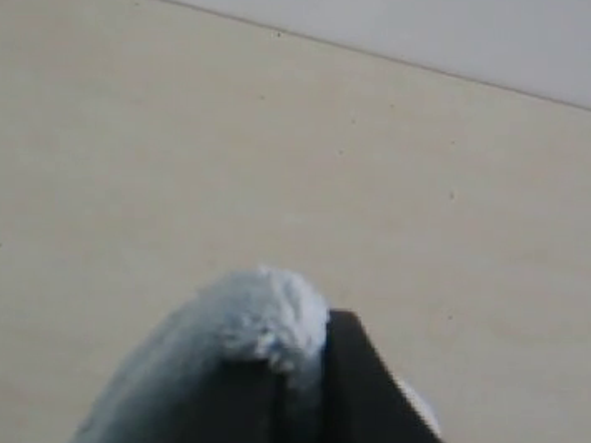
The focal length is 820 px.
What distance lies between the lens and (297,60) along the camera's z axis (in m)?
0.483

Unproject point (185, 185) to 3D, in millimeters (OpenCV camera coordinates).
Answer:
(-58, -19, 436)

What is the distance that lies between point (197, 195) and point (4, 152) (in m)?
0.101

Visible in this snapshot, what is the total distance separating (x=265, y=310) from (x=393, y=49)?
407 millimetres

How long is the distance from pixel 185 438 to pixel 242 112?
386 millimetres

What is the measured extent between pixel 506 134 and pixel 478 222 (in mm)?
65

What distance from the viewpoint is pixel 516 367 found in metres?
0.429

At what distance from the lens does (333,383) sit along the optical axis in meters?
0.096

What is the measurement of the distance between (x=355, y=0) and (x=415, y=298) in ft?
0.555

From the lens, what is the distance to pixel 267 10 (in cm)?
47.7

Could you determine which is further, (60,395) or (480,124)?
(480,124)

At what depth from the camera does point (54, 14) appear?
465mm

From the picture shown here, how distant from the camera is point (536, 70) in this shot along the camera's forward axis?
19.13 inches

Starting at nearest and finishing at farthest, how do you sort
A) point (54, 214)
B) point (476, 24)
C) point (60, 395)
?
1. point (60, 395)
2. point (54, 214)
3. point (476, 24)

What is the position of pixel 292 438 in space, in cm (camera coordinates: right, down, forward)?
(0.0, 2.6, 10.2)

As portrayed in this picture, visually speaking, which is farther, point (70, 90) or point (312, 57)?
point (312, 57)

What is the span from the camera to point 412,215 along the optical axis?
1.491ft

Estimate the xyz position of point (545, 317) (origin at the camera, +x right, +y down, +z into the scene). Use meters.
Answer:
(0.134, 0.051, 0.445)

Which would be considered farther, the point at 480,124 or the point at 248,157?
the point at 480,124

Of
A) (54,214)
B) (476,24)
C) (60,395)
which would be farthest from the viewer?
(476,24)

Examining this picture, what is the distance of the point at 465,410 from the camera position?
415mm

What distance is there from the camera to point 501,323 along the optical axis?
0.438 metres

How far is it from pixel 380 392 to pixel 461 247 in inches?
14.45
